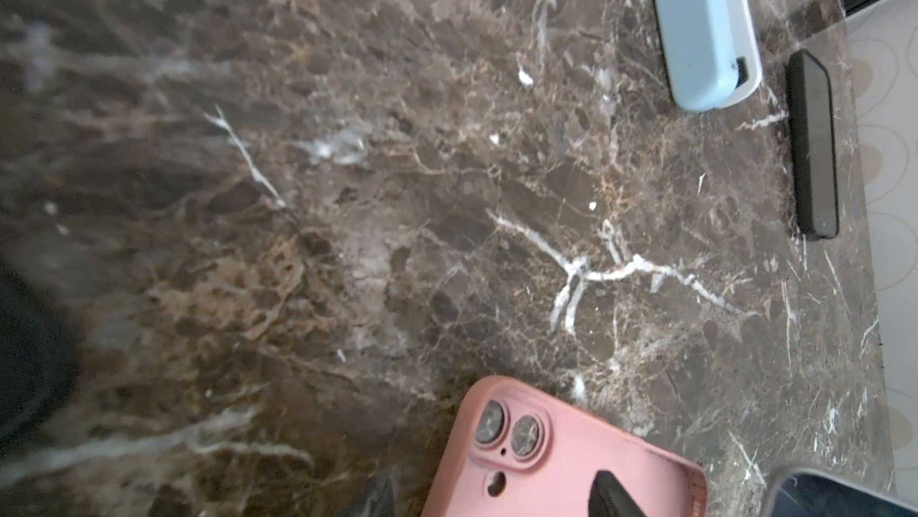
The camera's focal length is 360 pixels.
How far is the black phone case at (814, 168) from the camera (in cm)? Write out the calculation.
Physical size ≈ 15.3 cm
Edge pixels: (806, 51), (819, 239)
Apparent size = √((819 - 806)² + (239 - 51)²) = 188 px
Depth = focal length × physical size / apparent size = 360 × 15.3 / 188 = 29.3 cm
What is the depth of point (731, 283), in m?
0.228
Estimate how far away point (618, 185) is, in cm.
17.1
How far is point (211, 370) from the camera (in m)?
0.083
